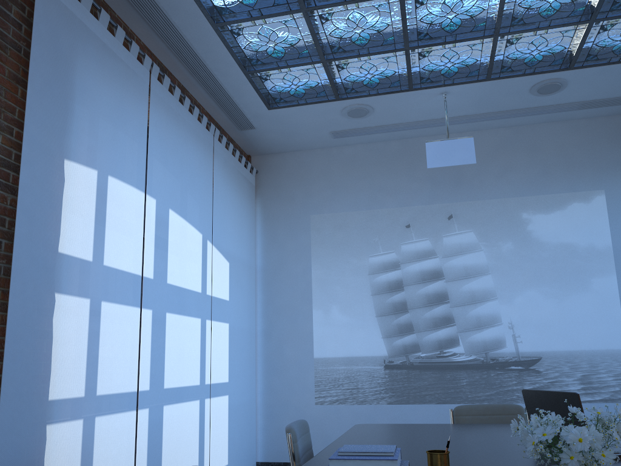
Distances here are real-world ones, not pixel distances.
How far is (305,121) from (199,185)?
1.62 meters

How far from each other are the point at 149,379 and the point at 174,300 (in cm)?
76

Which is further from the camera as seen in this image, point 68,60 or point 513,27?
point 513,27

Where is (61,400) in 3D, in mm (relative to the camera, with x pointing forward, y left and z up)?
(3194, 1480, -866)

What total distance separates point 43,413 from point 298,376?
3.81 metres

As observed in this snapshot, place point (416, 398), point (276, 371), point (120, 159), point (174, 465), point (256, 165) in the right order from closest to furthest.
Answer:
point (120, 159) → point (174, 465) → point (416, 398) → point (276, 371) → point (256, 165)

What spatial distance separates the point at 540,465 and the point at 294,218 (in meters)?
5.09

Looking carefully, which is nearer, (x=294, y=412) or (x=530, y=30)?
(x=530, y=30)

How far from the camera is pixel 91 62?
12.2 feet

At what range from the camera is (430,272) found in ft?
21.1

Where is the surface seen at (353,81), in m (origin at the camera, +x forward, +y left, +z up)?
(5.42, -0.43, 1.74)

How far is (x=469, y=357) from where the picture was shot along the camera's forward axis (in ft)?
20.2

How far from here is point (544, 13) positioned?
443 centimetres

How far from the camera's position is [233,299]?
6.03 m

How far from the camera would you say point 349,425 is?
6.31 m

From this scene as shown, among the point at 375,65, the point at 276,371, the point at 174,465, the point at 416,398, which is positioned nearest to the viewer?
the point at 174,465

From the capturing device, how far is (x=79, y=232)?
347 cm

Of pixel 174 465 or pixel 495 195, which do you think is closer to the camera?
pixel 174 465

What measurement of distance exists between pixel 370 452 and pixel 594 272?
16.7 ft

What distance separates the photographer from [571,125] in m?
6.38

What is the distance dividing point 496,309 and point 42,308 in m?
4.81

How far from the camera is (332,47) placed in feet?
15.9

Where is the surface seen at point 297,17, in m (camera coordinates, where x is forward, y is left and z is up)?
(4.40, 0.11, 1.94)
